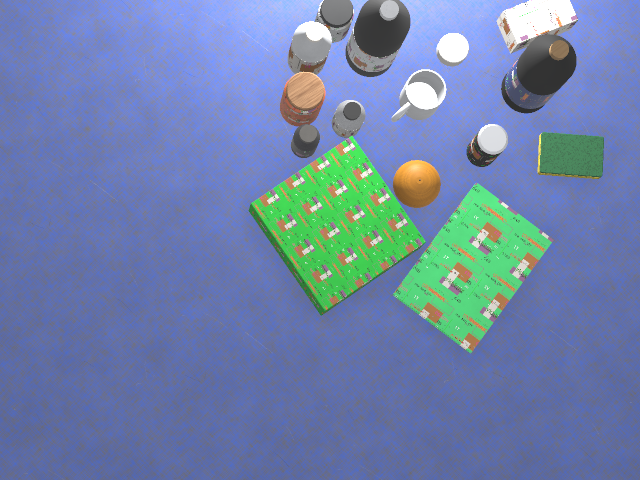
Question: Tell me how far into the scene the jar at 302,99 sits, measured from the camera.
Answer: roughly 11.0 ft

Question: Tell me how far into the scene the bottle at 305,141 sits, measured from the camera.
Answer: roughly 11.1 ft

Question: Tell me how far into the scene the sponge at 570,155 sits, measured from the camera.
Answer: roughly 11.5 ft

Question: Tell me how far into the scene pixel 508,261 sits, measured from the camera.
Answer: roughly 11.4 ft

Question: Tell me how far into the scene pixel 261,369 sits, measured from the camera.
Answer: roughly 11.3 ft

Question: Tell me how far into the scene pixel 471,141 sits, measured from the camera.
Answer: roughly 11.4 ft

